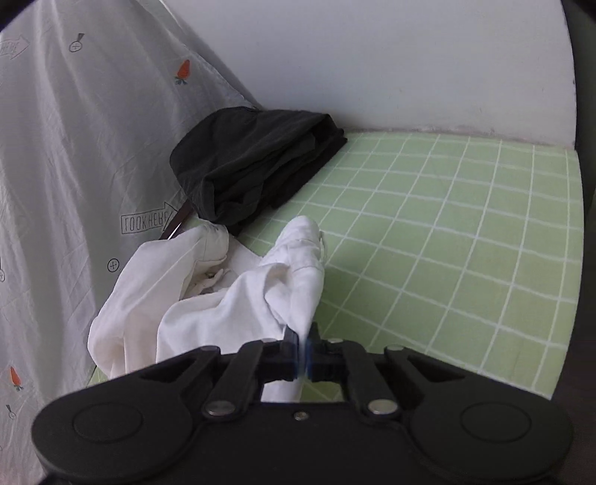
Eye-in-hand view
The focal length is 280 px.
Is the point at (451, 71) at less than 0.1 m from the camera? No.
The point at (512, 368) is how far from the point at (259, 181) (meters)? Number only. 0.359
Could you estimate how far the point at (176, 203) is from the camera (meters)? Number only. 0.539
